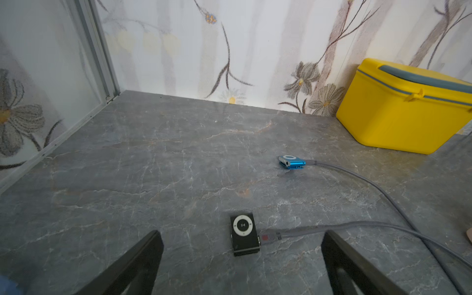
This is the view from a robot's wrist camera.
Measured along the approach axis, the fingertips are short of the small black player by 5.7 centimeters.
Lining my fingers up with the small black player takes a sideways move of 0.5 centimeters right.
